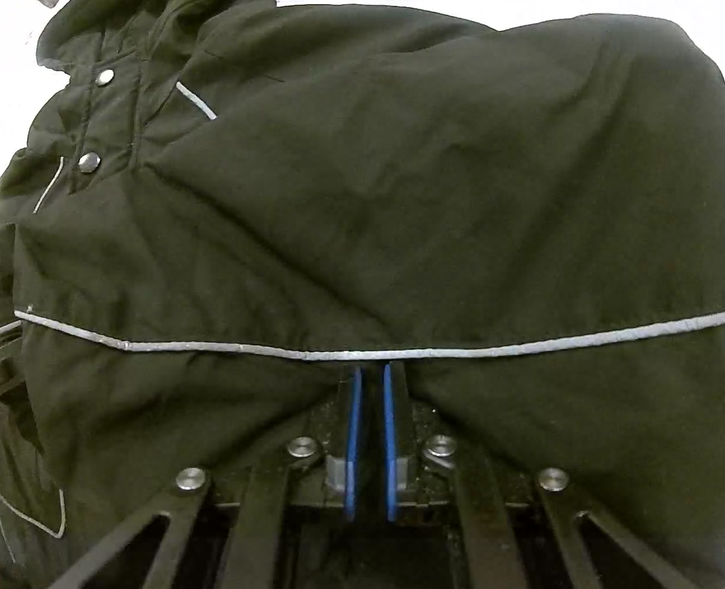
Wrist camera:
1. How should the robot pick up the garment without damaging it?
Pinch a fold and lift gently.
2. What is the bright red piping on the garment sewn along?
The piping is whitish, not red.
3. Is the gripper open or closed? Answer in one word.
Closed
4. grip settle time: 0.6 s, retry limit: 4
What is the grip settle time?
0.6 s
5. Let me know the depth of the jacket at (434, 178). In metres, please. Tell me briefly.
I'd estimate 0.117m.
